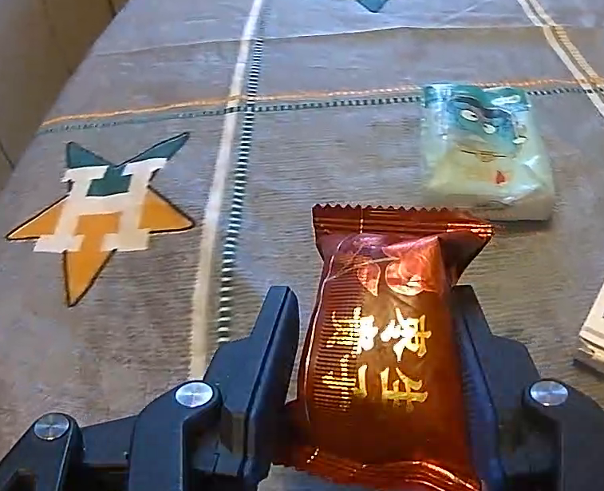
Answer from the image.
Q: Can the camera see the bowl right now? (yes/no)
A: No
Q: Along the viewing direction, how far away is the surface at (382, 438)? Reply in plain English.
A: I'd estimate 3.6 in.
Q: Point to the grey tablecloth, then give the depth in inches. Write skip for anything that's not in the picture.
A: (375, 40), 11.5 in
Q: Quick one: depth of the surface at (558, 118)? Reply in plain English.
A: 8.9 in or so.
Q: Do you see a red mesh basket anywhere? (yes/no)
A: No
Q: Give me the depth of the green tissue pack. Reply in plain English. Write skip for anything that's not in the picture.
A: I'd say 7.5 in.
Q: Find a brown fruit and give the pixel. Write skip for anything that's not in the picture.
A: skip
